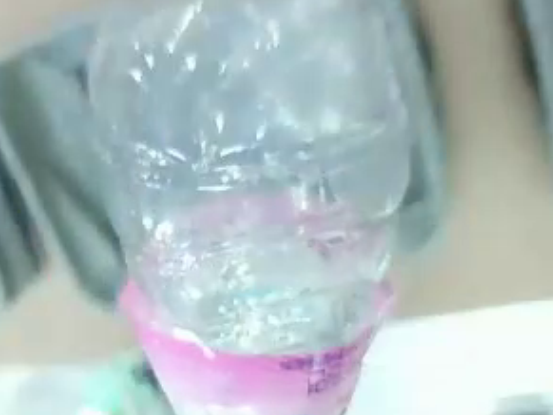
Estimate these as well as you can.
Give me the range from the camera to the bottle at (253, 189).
87 millimeters
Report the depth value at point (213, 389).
94 millimeters
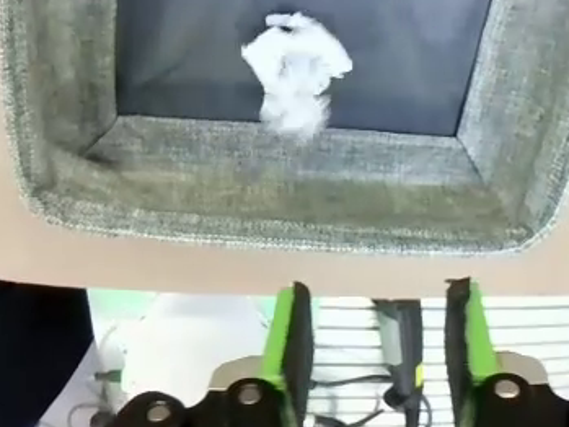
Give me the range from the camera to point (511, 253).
306 millimeters
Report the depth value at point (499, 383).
108 millimeters
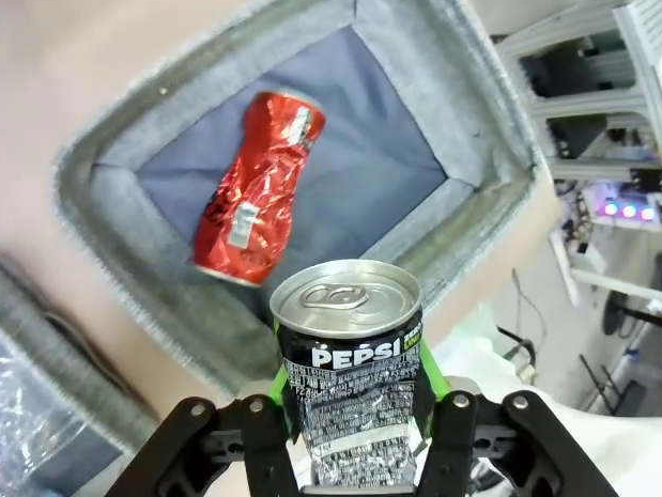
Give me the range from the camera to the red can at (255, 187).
236 millimeters
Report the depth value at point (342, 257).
309 millimeters
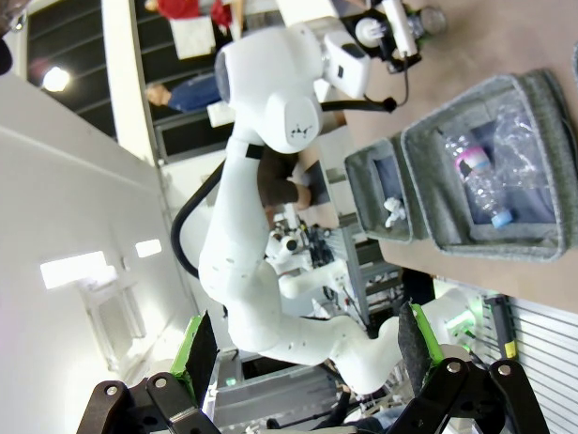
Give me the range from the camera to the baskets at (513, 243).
404 millimeters
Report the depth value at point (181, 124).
5909 millimeters
